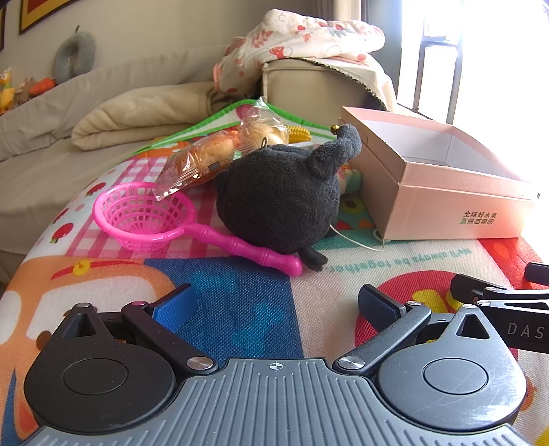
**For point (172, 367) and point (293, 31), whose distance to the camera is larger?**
point (293, 31)

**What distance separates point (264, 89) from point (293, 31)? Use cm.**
18.1 centimetres

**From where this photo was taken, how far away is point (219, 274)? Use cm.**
16.9 centimetres

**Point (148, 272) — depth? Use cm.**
16.6 centimetres

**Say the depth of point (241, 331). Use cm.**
13.5 centimetres

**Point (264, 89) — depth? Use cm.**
40.5 centimetres

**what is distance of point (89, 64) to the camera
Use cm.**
81.4 centimetres

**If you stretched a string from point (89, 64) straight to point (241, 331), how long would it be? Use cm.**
141.4 centimetres

